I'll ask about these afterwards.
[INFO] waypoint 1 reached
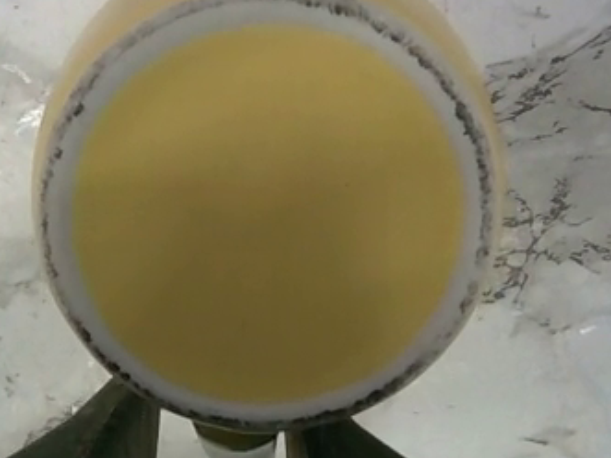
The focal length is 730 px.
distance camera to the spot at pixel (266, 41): 0.085 metres
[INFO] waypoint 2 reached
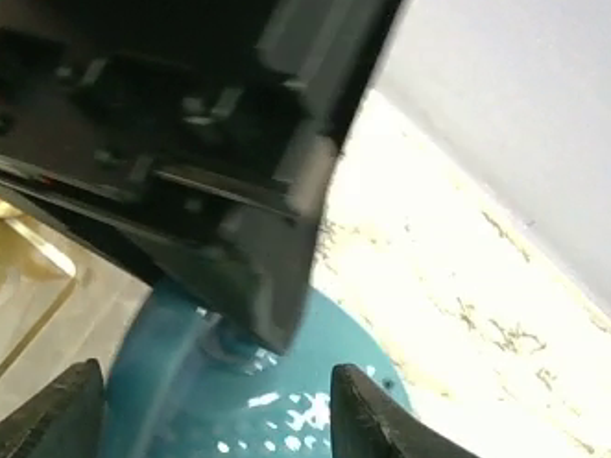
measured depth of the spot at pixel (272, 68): 0.081 metres
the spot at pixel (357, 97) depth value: 0.142 metres
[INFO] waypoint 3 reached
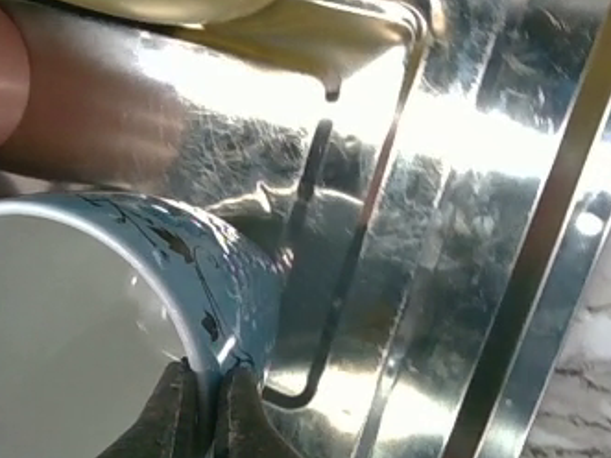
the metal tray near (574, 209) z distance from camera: 0.201 metres
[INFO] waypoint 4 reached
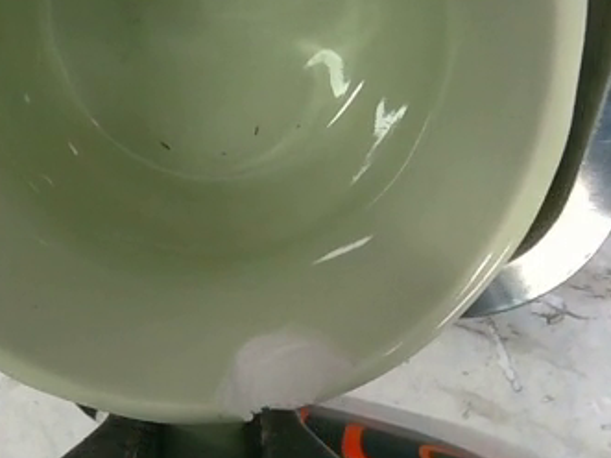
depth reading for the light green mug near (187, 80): 0.159 metres
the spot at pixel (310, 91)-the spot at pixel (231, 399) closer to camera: the spot at pixel (231, 399)
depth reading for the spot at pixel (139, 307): 0.109 metres
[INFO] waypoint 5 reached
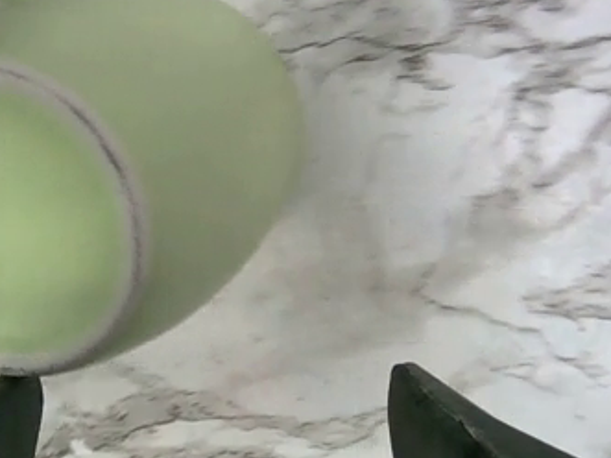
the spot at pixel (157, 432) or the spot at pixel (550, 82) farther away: the spot at pixel (157, 432)
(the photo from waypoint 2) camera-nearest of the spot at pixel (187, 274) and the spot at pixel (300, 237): the spot at pixel (187, 274)
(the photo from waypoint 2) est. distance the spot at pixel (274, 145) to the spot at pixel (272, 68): 0.008 metres
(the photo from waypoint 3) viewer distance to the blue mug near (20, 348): 0.190 metres
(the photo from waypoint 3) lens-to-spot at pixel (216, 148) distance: 0.245 metres
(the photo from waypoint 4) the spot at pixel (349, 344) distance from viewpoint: 0.104 metres
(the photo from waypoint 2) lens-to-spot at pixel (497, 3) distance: 0.541 metres
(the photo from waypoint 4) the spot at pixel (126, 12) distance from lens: 0.152 metres
